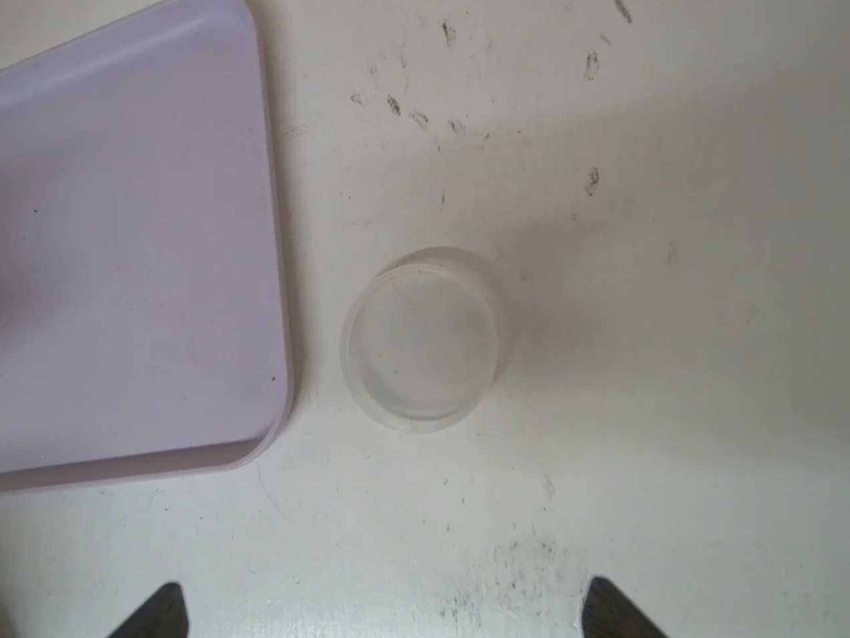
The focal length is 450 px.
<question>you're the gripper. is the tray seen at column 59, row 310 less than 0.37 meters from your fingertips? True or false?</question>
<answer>True</answer>
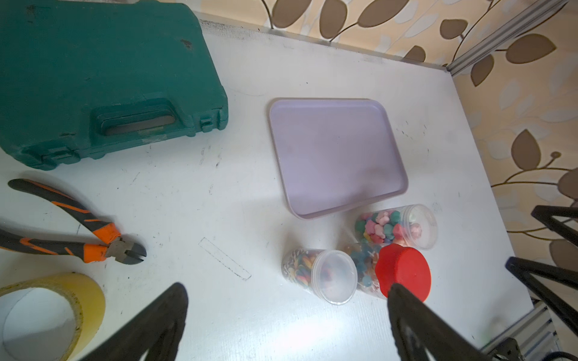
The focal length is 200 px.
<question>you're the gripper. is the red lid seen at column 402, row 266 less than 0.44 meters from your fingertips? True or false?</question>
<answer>True</answer>
